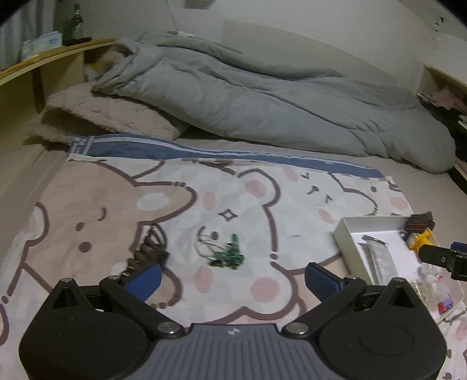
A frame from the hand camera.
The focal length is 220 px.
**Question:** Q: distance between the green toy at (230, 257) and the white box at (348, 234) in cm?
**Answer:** 21.9

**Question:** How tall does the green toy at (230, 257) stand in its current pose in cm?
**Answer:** 2.2

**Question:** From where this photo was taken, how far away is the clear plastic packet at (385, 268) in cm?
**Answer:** 33.3

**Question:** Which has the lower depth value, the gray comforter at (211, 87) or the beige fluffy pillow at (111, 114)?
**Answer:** beige fluffy pillow

